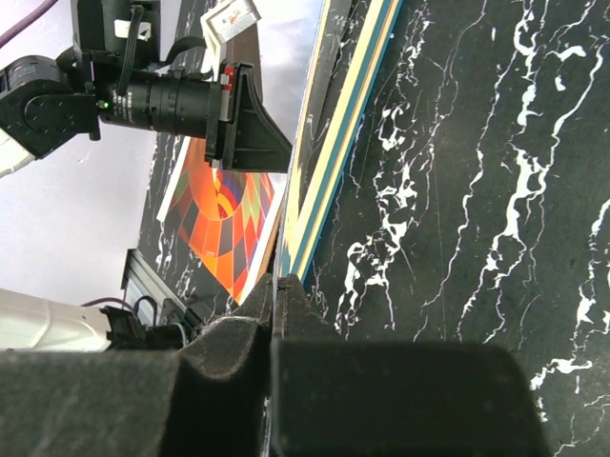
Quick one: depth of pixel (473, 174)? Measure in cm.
32.5 cm from the camera.
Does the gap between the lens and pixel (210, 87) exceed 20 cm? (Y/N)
Y
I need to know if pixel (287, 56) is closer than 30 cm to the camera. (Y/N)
N
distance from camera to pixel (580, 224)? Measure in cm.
Roughly 26.8 cm.
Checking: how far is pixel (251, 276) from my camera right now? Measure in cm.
Close to 53.1 cm.
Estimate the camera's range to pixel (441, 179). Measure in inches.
Maybe 13.6 in.
